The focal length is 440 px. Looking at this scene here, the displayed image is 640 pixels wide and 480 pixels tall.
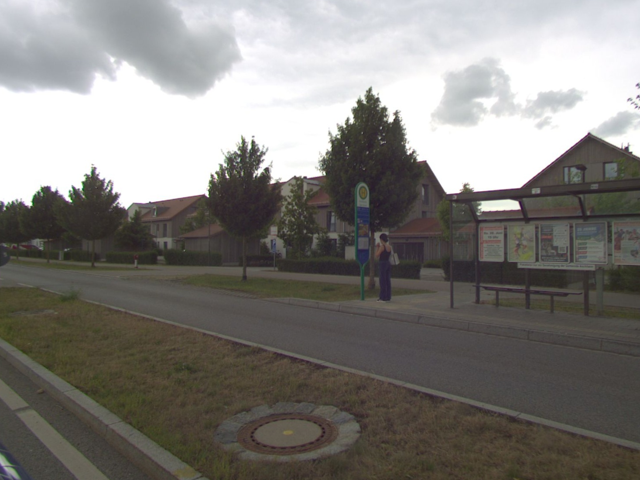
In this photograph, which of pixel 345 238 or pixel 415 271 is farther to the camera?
pixel 345 238

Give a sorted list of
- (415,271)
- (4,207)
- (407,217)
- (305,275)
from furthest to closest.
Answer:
(4,207) → (305,275) → (415,271) → (407,217)

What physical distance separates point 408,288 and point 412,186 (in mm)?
3789

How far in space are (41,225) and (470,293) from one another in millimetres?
40134

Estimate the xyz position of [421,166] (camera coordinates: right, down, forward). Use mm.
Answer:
(3463, -2420, 14568)

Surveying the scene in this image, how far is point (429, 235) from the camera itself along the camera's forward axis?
37.4 m

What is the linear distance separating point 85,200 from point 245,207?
64.5 ft

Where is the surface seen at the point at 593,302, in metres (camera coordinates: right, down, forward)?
(7.23, 1.61, 11.23)

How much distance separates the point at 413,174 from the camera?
14.4m

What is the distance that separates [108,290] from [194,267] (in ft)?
61.7

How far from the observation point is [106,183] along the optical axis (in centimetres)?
3408

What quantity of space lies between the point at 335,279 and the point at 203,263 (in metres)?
16.4

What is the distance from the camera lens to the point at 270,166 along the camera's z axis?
19.7 m

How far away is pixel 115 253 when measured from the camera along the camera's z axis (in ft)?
149

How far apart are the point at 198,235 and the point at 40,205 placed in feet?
52.8

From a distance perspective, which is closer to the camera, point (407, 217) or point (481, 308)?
point (481, 308)

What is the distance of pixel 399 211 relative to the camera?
46.9 ft

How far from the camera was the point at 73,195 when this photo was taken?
32275 millimetres

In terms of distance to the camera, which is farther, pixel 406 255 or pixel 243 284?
pixel 406 255

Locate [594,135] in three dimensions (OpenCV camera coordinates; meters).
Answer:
(20.39, -7.55, 31.37)

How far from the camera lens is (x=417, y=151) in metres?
14.0

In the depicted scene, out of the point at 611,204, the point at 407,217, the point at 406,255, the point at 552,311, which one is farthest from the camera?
the point at 406,255

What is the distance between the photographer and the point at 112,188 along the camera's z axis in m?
34.5
